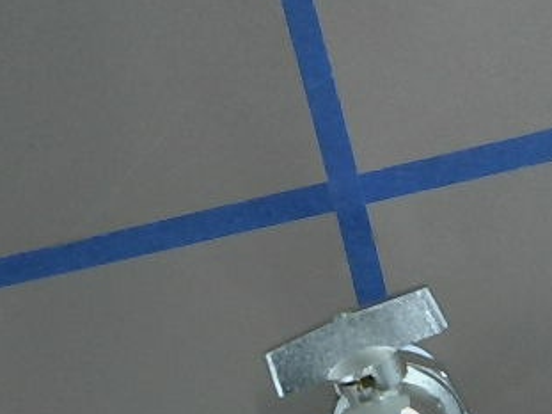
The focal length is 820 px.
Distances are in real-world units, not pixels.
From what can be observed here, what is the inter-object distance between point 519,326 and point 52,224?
0.515ft

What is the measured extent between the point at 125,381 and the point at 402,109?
130 millimetres

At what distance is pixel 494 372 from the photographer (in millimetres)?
262

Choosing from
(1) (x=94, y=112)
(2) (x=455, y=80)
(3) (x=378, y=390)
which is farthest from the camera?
(1) (x=94, y=112)

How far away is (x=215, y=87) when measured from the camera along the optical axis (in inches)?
10.44

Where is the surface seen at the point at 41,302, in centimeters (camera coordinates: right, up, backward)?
(-7.9, -3.2, -28.5)

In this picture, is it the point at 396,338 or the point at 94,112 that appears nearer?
the point at 396,338

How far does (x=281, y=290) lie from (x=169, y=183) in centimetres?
5.1

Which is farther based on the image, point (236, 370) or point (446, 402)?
point (236, 370)

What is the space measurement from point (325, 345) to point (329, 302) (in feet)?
0.156

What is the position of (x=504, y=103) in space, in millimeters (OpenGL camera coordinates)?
(71, 32, -251)

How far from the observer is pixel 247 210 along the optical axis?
0.269 meters

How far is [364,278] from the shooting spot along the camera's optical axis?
0.265m

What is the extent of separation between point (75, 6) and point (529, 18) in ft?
0.476

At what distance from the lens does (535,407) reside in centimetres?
26.1

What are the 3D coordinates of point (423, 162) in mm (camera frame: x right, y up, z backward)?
(47, 14, -257)

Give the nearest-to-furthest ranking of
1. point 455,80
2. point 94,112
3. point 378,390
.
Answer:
point 378,390, point 455,80, point 94,112

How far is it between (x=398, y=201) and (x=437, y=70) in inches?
1.71

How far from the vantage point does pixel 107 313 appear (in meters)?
0.281

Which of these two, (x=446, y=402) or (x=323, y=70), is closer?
(x=446, y=402)

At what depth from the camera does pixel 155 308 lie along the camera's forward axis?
0.912ft

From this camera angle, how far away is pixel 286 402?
0.275 meters

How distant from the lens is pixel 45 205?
280 millimetres
